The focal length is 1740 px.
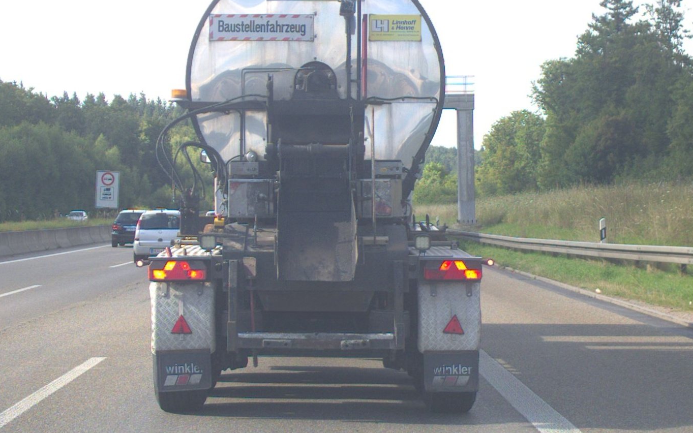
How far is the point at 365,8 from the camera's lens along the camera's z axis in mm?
12969

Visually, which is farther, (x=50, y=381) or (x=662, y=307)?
(x=662, y=307)

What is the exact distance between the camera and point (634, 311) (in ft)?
89.5

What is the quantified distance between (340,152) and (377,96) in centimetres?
55

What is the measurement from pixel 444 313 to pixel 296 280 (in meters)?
1.11

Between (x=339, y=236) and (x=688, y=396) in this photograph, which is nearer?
(x=339, y=236)

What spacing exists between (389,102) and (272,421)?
99.8 inches

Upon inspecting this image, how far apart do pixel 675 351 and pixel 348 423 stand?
7.83m

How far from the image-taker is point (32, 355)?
1823cm

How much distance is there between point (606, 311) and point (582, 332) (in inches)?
181

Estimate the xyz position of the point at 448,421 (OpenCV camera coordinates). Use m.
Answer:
(0.74, 1.48, 12.68)

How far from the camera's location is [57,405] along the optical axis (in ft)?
44.6

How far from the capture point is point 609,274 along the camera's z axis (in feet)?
119

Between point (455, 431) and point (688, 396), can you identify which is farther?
point (688, 396)

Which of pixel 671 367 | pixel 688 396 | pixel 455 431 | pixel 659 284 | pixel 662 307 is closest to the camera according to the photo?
pixel 455 431

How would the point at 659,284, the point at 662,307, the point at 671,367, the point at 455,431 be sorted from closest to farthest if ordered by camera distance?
the point at 455,431 < the point at 671,367 < the point at 662,307 < the point at 659,284

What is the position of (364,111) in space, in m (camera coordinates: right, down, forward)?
(0.13, -0.78, 12.96)

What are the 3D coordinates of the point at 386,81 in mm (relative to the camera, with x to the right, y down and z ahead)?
(304, -1012, 13202)

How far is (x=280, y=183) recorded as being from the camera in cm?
1289

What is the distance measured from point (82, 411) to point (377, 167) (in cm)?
290

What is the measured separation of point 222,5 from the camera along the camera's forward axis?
1301 cm

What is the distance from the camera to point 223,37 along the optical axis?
1320 cm

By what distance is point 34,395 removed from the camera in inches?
563
